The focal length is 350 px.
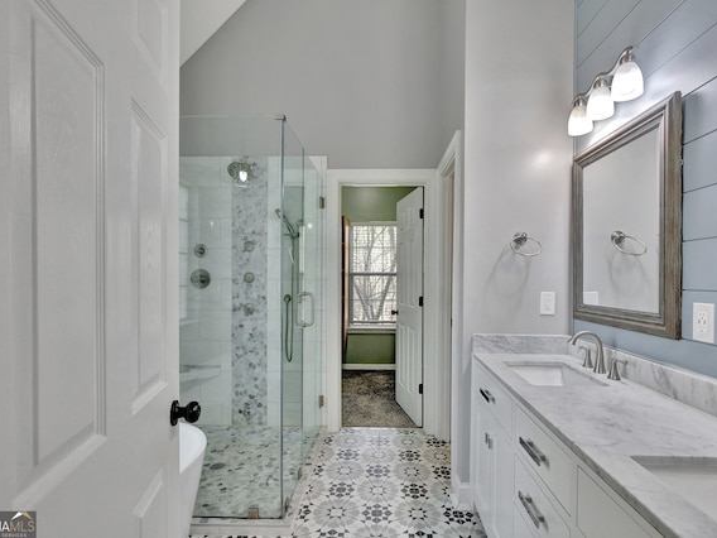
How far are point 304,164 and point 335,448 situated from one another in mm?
2077

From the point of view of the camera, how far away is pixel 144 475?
0.72m

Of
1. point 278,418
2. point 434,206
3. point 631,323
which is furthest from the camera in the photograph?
point 434,206

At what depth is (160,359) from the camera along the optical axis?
2.72 ft

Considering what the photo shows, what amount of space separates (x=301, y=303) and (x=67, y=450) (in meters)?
1.98

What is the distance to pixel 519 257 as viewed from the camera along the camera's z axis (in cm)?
194

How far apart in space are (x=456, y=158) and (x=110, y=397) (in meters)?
1.94

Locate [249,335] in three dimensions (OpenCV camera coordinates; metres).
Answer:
(-0.70, 0.43, 2.28)

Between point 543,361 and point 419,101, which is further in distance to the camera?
point 419,101

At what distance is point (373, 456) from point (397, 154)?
7.33 ft

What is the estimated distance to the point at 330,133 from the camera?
2790 mm

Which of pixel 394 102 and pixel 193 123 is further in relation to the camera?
pixel 394 102

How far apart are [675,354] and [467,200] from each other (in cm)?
110

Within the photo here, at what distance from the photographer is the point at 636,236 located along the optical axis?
56.9 inches

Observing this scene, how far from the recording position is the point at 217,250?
7.28 feet

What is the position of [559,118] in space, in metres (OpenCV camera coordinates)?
(1.10, -0.83, 1.93)

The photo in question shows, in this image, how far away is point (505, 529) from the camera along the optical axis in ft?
4.52

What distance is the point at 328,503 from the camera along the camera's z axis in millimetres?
1984

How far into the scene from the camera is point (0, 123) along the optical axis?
369mm

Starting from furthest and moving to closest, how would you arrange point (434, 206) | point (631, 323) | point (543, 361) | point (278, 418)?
1. point (434, 206)
2. point (278, 418)
3. point (543, 361)
4. point (631, 323)

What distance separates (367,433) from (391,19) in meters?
3.23

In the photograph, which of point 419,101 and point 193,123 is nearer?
point 193,123

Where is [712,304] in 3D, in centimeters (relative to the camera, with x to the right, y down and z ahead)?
(113, 12, 113)
